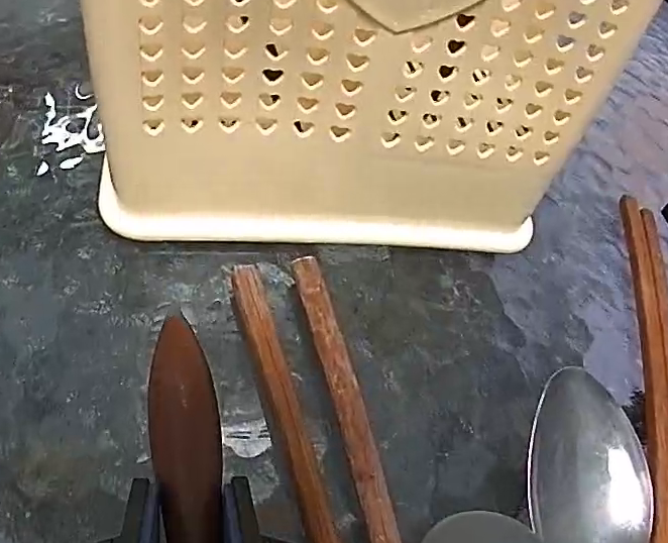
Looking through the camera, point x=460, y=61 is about 13.4 cm away.
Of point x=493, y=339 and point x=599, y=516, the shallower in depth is point x=599, y=516.
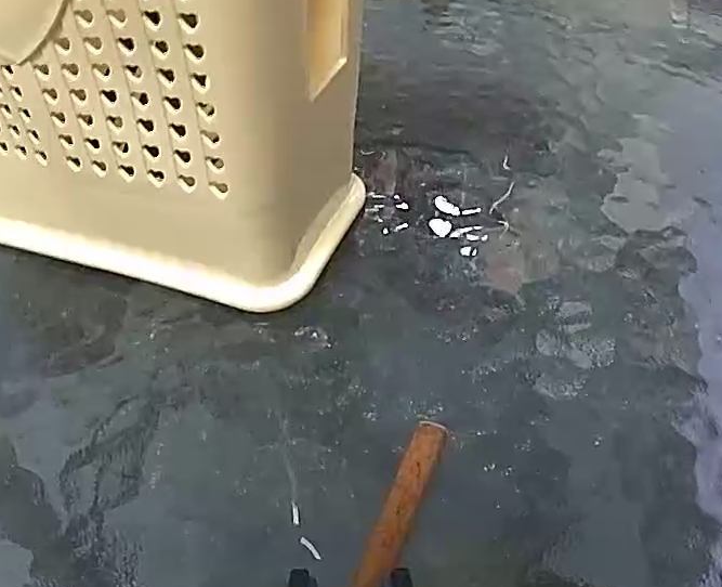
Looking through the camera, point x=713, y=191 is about 22.6 cm away.
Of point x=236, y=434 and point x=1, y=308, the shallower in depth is point x=236, y=434.
